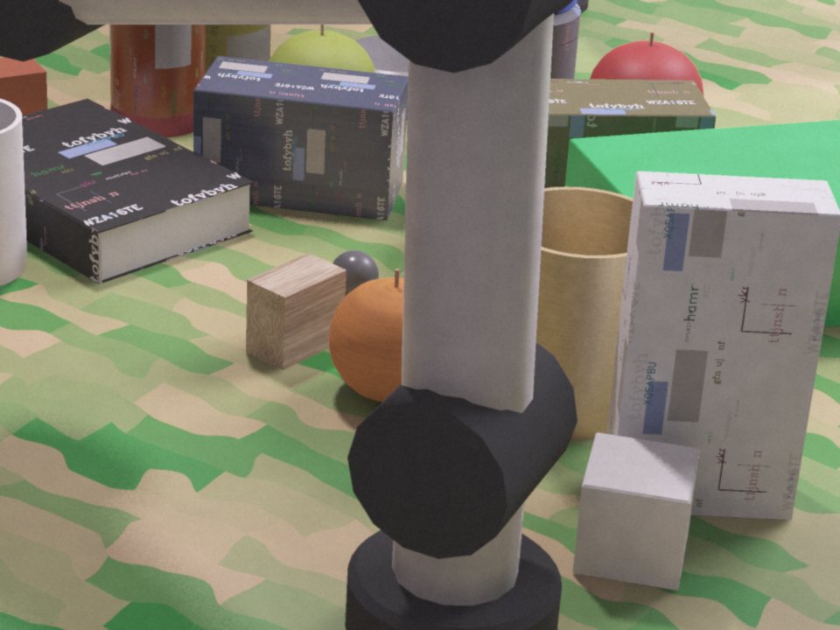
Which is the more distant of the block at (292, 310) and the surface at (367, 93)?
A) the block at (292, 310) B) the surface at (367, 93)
B
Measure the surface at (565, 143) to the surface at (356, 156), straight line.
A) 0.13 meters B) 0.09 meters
A
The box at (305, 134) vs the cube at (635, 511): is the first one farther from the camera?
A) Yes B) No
A
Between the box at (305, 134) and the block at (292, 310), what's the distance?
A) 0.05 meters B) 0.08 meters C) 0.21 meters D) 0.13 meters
C
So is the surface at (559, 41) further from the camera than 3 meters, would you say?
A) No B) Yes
A
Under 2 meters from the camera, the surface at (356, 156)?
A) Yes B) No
A
